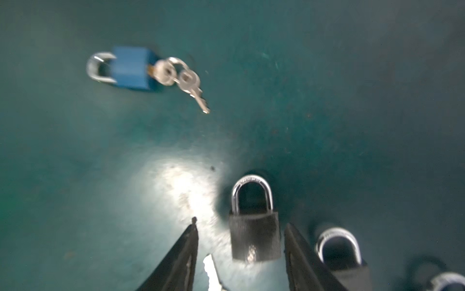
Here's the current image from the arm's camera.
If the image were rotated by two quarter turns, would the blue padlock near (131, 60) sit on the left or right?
right
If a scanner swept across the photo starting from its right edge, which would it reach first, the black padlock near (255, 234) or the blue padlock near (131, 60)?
the black padlock
